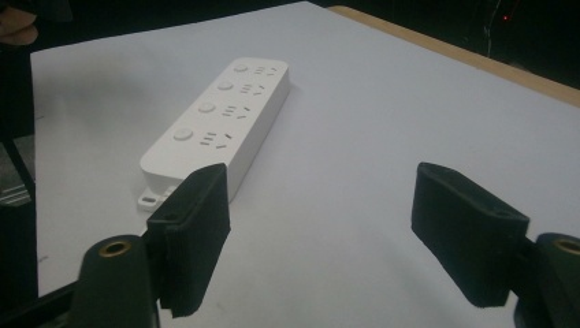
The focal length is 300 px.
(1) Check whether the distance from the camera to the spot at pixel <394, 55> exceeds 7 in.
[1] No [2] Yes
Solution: [2]
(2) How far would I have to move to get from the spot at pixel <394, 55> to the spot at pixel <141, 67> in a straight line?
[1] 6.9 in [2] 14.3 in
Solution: [2]
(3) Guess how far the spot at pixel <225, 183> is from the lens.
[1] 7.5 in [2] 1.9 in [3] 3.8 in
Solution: [3]
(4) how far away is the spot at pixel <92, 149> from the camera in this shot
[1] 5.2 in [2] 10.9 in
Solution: [2]
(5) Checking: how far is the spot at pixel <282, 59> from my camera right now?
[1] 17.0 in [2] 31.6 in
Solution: [1]
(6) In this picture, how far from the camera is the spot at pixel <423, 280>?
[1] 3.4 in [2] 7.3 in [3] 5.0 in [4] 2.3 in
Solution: [2]
